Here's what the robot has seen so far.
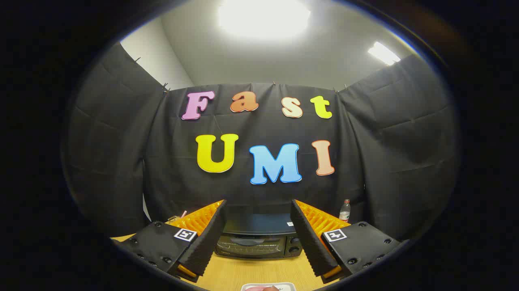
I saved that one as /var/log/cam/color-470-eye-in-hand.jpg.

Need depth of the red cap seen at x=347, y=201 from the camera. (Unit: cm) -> 56.6 cm.
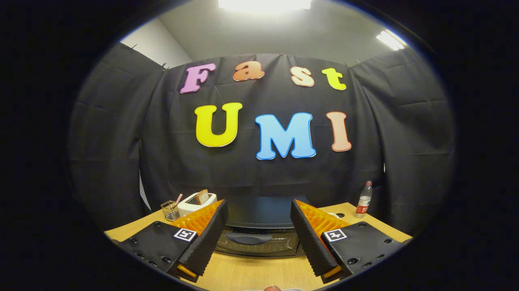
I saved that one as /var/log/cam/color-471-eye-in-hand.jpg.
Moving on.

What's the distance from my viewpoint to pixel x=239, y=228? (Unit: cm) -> 25.2 cm.
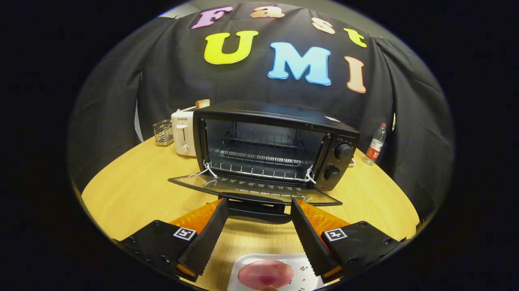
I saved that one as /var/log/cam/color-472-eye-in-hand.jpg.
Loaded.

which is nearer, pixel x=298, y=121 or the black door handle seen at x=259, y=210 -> The black door handle seen at x=259, y=210.
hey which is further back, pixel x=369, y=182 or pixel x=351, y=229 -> Pixel x=369, y=182.
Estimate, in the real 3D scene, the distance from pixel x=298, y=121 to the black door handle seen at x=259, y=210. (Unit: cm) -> 16.0 cm.
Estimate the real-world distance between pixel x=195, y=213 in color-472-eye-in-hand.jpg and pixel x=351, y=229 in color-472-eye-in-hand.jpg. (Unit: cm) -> 12.8 cm.
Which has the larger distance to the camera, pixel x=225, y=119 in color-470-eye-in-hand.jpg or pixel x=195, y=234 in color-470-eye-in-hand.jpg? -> Pixel x=225, y=119 in color-470-eye-in-hand.jpg.
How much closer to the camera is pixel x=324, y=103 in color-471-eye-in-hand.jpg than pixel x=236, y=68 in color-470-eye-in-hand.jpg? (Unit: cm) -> 90.0 cm.
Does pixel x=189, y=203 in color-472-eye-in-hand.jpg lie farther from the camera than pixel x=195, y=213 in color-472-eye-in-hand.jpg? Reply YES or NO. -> YES.
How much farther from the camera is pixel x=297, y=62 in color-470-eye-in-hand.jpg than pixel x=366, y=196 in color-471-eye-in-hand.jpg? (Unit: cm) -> 105.7 cm.
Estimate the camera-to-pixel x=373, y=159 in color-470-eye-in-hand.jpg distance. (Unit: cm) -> 80.8 cm.
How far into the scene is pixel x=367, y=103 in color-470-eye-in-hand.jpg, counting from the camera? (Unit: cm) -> 89.4 cm.
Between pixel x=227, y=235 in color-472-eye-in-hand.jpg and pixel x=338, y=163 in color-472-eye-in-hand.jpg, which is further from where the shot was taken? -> Pixel x=338, y=163 in color-472-eye-in-hand.jpg.
